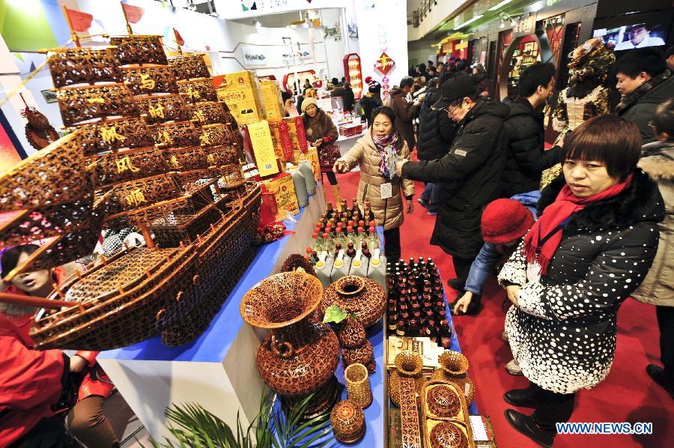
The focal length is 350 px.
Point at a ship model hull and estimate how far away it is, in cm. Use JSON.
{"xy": [156, 291], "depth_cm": 105.1}
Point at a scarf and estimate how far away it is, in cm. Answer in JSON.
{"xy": [557, 221], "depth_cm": 121.2}
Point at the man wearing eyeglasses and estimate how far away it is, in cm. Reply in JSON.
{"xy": [464, 171], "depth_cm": 187.0}
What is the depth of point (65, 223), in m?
0.974
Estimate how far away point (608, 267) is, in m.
1.078
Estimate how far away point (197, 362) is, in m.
1.147
